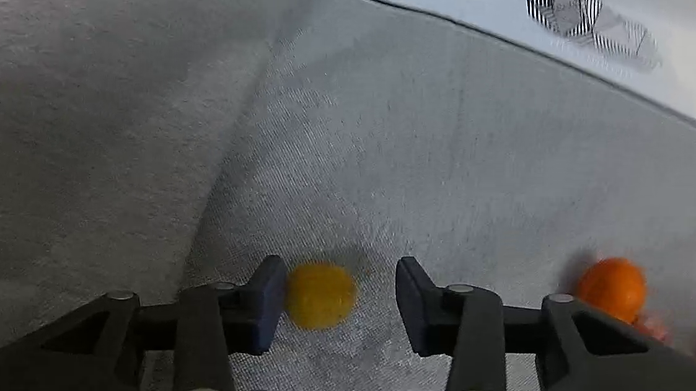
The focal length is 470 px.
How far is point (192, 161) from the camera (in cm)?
17.2
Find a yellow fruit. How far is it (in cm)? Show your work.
Location: (321, 294)
Endpoints: (320, 329), (323, 261)
Apparent span = sqrt((323 - 320)^2 + (329 - 261)^2) = 68 px
Actual span ≈ 2.8 cm
Depth = focal length * actual span / apparent span = 470 * 2.8 / 68 = 19.4 cm
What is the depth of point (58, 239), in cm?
12.1
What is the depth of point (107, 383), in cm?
6.0
